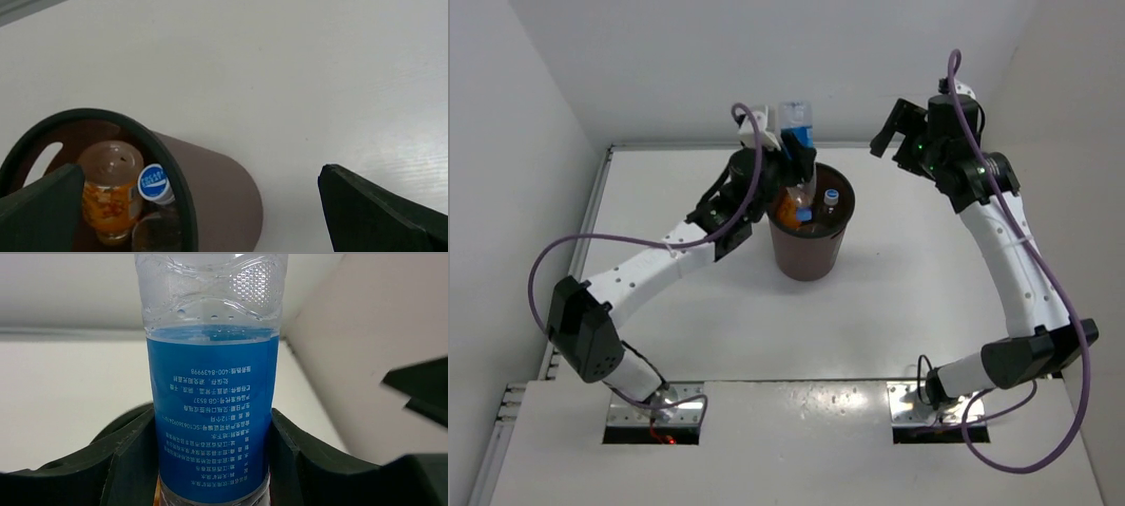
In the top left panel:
how far ahead of the gripper tips is the orange bottle seen at 111,190 along its axis
No need to be exact. Spell it out. Answer: one hundred three millimetres
How much farther forward along the gripper's axis is the blue-and-white cap seen at 151,182 than the fingertips? No need to be exact. Spell it out. Answer: eighty-seven millimetres
L/R offset to the orange bottle seen at 111,190 from the tips? No need to be exact. Spell it out. Answer: eighty-two millimetres left
Sideways move to line up with the blue-and-white cap seen at 151,182, please. No need to be exact. Spell it out. Answer: forty millimetres left
